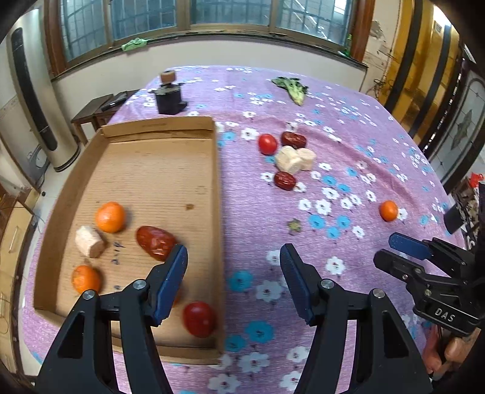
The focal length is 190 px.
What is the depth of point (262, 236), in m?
0.200
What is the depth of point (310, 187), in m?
0.245
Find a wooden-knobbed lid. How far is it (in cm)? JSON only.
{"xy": [167, 77], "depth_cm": 29.4}
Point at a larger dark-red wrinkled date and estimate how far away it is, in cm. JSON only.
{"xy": [155, 241], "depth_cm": 15.6}
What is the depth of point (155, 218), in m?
0.200
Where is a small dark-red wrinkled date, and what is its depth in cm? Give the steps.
Location: (285, 181)
Opposite edges: (274, 175), (294, 185)
Span in pixels = sqrt((294 - 274)**2 + (185 - 175)**2) = 22 px
True span ~ 2.9 cm
Depth = focal length * true span / span in pixels = 190 * 2.9 / 22 = 25.0 cm
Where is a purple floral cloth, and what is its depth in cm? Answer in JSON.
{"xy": [367, 163], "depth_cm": 26.6}
